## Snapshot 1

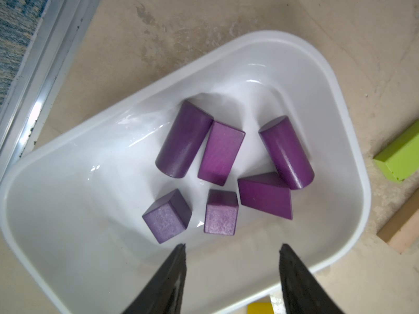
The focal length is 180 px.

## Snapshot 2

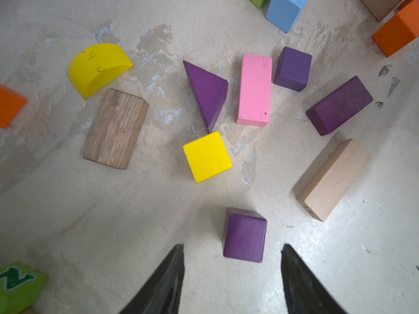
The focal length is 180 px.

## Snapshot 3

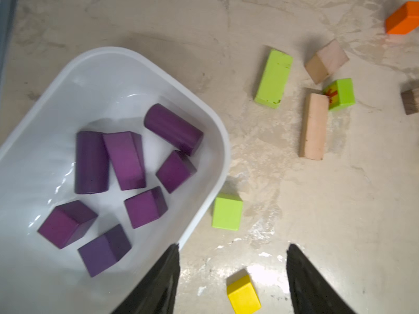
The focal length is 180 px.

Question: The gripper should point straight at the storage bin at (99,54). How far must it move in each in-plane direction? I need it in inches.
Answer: left by 4.4, up by 3.5

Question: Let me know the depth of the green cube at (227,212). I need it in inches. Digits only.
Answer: 7.2

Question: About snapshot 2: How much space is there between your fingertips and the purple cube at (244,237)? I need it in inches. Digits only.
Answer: 1.4

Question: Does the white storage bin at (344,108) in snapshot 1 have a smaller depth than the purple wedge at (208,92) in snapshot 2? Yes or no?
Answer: Yes.

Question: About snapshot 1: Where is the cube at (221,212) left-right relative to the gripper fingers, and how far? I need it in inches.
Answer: left by 0.4

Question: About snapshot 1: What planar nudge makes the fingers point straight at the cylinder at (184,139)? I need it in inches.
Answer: left by 1.6, up by 1.2

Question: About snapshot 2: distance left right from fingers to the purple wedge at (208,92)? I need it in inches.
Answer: left by 0.8

